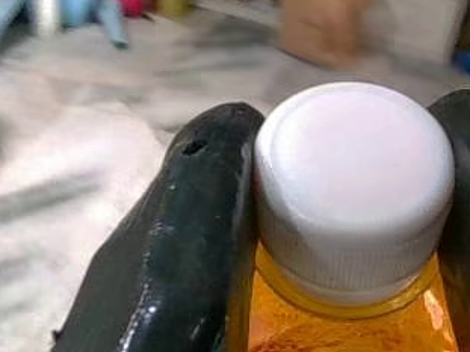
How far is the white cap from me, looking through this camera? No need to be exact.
3 inches
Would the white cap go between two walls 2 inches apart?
yes
